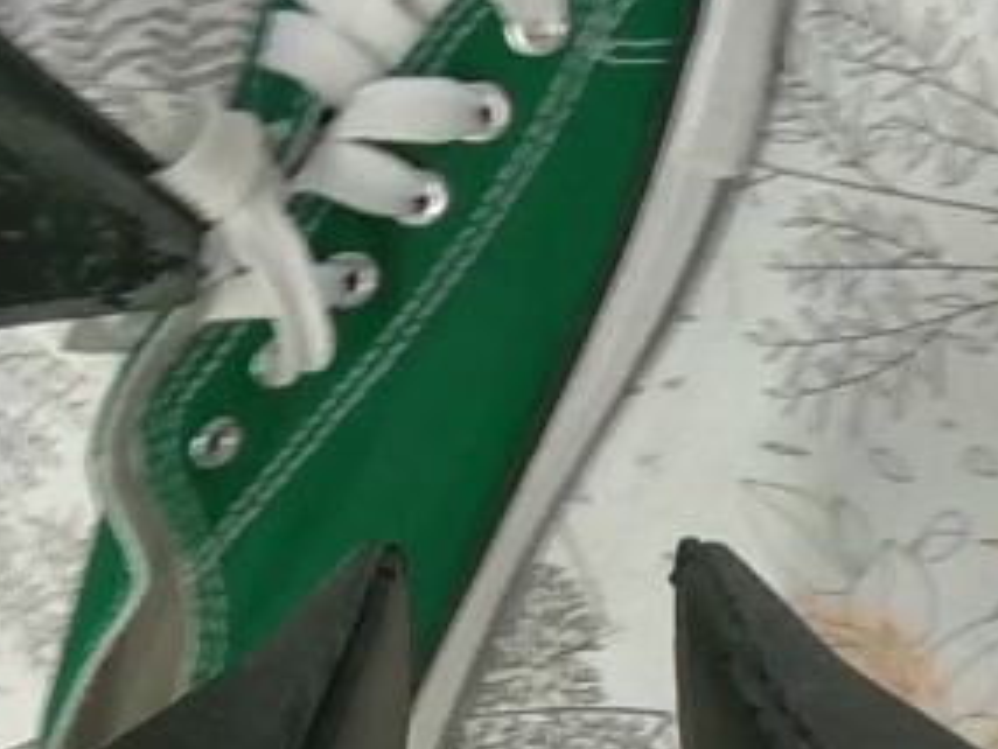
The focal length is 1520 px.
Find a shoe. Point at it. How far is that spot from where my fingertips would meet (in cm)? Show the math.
Where the fingertips would meet: at (538, 574), depth ≈ 14.9 cm
Shoe: at (463, 162), depth ≈ 24.9 cm
Ahead = object depth - fingertip depth = 24.9 - 14.9 = 10.0 cm
Right of the fingertips ≈ -1.3 cm
Down from the fingertips ≈ -5.5 cm
Straight-line distance = √(ahead² + right² + down²) = √(10.0² + (-1.3)² + (-5.5)²) = 11.5 cm
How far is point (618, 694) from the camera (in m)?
0.282
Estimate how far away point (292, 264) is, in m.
0.242
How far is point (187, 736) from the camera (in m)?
0.096
